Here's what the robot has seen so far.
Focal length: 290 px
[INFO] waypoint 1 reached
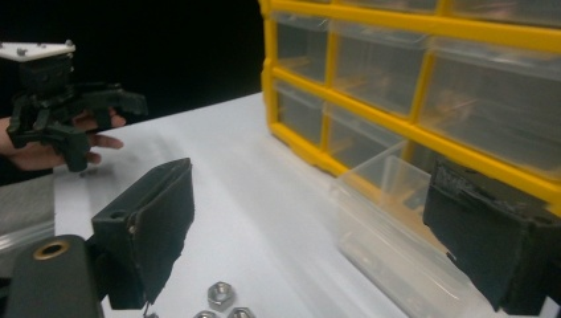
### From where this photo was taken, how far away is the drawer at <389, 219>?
Its depth is about 20.3 cm.

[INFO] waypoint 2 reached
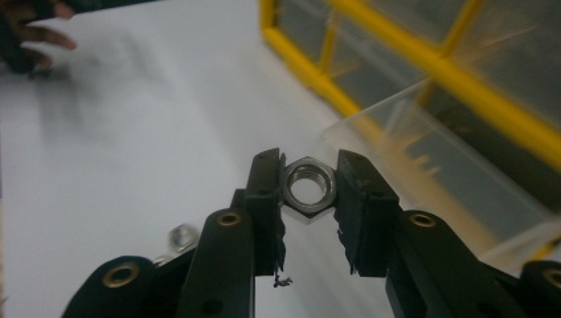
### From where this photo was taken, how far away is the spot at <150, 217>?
That's 25.0 cm.

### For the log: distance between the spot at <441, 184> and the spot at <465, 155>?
Roughly 4.3 cm.

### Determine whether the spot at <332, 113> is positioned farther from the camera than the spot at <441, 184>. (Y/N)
Y

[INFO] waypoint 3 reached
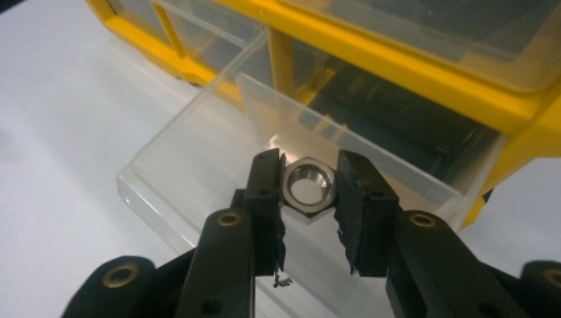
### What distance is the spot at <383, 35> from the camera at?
11.7 cm or so.

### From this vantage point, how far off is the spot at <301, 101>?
22.3 cm from the camera.

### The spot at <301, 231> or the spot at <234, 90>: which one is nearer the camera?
The spot at <234, 90> is the nearer one.

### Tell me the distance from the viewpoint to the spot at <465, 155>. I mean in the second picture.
The camera is 18.6 cm from the spot at <465, 155>.

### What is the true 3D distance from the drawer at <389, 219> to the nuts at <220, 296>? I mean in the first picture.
About 16.6 cm apart.

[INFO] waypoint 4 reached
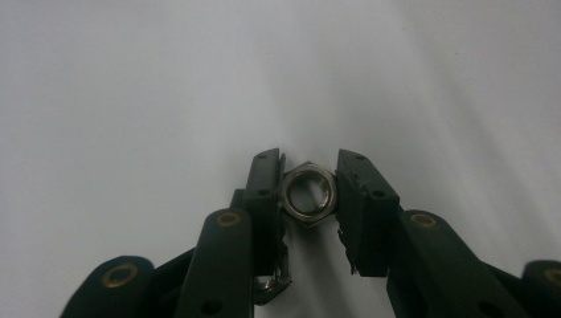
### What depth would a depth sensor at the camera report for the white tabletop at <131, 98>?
That's 12.3 cm.

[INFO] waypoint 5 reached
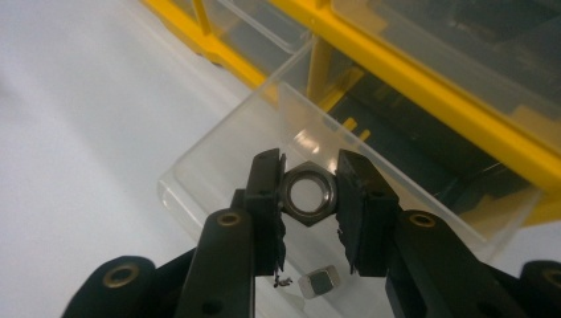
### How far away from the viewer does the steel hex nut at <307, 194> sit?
Depth: 8.8 cm.

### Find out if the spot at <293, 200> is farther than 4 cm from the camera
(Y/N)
Y

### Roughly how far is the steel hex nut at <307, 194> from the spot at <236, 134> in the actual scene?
Roughly 6.9 cm in a straight line.

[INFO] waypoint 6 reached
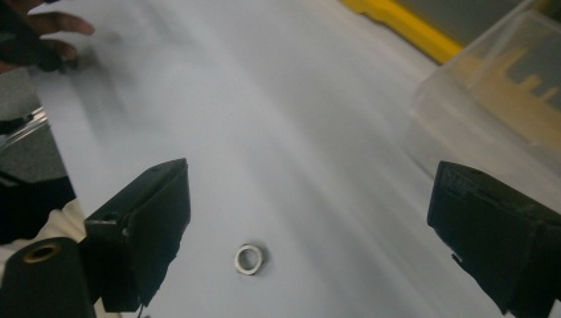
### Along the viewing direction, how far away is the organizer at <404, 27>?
Depth: 25.9 cm.

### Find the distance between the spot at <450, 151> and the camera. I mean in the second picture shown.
About 19.5 cm.

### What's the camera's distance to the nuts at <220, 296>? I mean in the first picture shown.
Somewhere near 26.1 cm.

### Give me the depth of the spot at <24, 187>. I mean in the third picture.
Roughly 24.5 cm.

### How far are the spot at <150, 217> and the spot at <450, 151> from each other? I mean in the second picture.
Just about 24.2 cm.

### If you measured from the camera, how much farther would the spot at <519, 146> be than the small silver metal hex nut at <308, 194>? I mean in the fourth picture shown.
It's 2.2 cm deeper.

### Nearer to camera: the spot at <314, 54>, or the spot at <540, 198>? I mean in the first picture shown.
The nearer one is the spot at <540, 198>.

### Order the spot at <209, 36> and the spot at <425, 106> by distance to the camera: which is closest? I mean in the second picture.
Pretty sure it's the spot at <425, 106>.

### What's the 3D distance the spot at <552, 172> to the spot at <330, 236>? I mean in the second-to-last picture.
13.5 cm or so.

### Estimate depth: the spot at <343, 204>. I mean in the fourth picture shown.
The camera is 8.5 cm from the spot at <343, 204>.

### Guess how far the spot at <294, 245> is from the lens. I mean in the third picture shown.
Close to 19.9 cm.

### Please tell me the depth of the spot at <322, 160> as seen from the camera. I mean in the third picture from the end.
Around 11.5 cm.

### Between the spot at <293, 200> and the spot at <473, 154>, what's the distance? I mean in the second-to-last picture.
Roughly 15.0 cm in a straight line.

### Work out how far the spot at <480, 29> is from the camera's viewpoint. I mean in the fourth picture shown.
Roughly 12.7 cm from the viewpoint.

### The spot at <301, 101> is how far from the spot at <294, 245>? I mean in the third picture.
It's about 10.8 cm.

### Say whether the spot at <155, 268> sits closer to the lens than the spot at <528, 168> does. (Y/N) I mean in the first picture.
Y

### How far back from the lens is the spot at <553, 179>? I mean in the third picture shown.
It's roughly 20.3 cm from the lens.

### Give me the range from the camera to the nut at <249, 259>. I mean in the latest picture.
Roughly 21.9 cm.

